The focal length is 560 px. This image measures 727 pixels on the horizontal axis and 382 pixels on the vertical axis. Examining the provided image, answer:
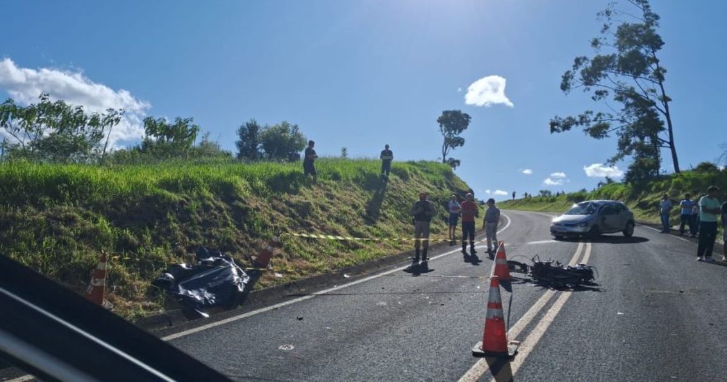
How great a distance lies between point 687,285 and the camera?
32.8 feet

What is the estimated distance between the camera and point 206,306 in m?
8.08

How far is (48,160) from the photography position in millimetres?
12836

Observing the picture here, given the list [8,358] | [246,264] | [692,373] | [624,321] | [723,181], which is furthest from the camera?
[723,181]

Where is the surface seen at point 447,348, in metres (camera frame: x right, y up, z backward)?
(0.89, -1.67, -5.89)

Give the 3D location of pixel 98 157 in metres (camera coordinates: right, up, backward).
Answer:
(-7.96, 1.01, -16.75)

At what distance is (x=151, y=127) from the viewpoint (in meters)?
46.6

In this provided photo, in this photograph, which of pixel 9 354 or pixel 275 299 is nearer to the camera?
pixel 9 354

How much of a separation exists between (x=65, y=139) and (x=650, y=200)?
4126 centimetres

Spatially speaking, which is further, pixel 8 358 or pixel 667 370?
pixel 667 370

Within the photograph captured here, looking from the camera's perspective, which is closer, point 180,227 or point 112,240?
point 112,240

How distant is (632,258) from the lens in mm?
14492

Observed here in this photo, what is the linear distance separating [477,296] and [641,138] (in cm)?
3784

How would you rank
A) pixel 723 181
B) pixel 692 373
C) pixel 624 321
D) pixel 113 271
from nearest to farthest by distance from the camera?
1. pixel 692 373
2. pixel 624 321
3. pixel 113 271
4. pixel 723 181

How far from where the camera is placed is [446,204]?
1171 inches

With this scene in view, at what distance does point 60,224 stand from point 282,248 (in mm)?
4700

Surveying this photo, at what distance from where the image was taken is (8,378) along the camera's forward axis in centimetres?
477

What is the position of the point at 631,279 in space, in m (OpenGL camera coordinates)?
(5.15, -1.71, -10.72)

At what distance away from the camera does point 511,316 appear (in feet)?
24.5

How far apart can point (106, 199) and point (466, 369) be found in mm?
8320

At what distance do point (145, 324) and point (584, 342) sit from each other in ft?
17.5

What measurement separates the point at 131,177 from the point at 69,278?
4308mm

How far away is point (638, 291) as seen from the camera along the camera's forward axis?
9.42m
